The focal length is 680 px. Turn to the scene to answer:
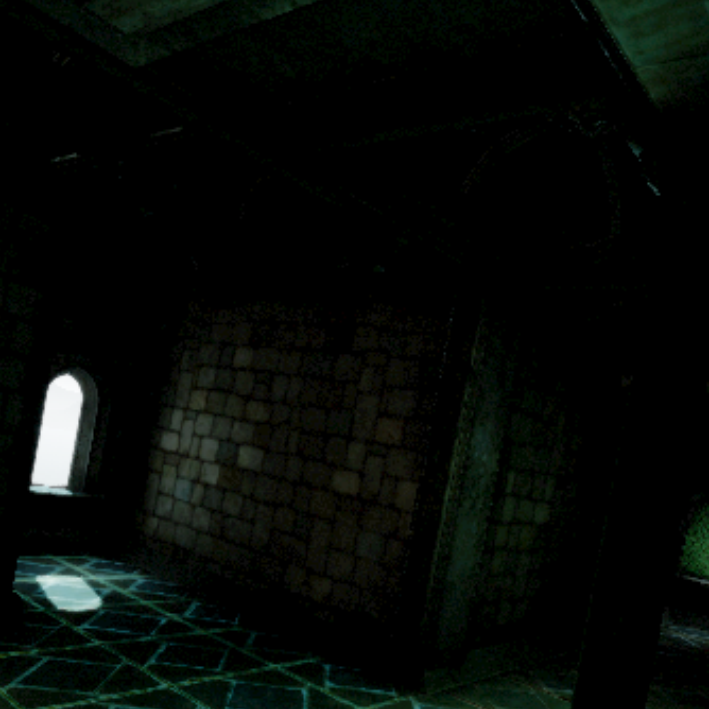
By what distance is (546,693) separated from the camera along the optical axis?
7.21 meters

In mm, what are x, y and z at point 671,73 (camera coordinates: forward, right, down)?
(2687, 1218, -1043)

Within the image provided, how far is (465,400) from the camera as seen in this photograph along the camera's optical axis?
737 cm

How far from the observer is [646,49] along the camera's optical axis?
260cm

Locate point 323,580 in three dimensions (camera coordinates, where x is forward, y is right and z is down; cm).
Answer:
(830, -38, 289)

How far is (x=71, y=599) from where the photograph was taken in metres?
8.19

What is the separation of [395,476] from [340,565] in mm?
1371

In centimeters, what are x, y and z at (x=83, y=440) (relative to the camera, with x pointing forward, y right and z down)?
(1096, -416, 144)

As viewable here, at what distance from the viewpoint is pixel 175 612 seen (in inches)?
327

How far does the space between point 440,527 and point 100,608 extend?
4195 millimetres

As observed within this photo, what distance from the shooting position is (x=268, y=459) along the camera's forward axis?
9.49 m

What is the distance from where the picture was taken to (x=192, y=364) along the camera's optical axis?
1115 centimetres

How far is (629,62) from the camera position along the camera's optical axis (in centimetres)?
269

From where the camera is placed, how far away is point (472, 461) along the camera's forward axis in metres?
7.34
